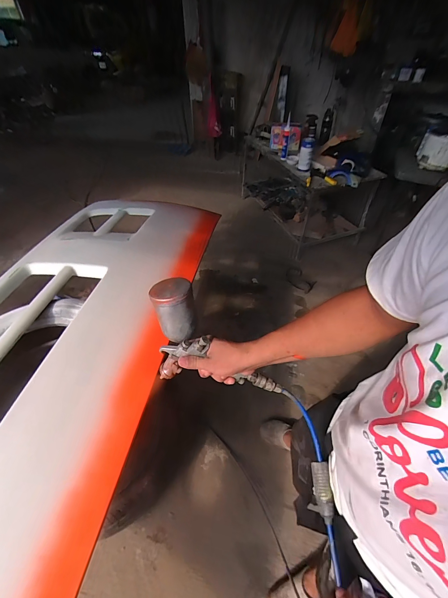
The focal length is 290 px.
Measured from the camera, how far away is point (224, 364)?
1.568 ft

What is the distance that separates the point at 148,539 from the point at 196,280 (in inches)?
57.56

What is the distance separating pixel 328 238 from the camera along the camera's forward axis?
2207mm

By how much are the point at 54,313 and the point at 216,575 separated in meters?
1.063

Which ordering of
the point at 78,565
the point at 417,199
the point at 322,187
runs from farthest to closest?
1. the point at 417,199
2. the point at 322,187
3. the point at 78,565

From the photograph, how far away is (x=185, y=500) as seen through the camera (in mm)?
1158

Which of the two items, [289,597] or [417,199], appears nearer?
[289,597]

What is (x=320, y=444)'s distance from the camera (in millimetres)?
525

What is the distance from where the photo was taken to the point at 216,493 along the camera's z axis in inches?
45.97

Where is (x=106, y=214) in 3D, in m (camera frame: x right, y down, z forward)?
(-0.574, -0.414, 1.403)

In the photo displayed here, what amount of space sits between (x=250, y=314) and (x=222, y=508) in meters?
1.024

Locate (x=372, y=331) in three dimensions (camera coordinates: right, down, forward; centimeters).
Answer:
(22.9, 5.1, 44.3)

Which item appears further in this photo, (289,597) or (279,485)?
(279,485)

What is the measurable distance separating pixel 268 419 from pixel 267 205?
1.848 meters

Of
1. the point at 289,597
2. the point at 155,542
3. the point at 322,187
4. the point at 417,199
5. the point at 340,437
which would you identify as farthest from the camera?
the point at 417,199

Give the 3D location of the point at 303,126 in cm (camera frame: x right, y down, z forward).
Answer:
(63.0, -137.2, 229.0)

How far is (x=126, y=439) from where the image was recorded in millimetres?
658

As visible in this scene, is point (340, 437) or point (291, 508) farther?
point (291, 508)

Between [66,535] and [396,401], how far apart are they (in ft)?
2.100

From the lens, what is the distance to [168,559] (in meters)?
1.034

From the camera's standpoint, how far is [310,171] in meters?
2.048

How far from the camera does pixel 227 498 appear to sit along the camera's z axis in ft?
3.797

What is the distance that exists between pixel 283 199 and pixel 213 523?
2.302m
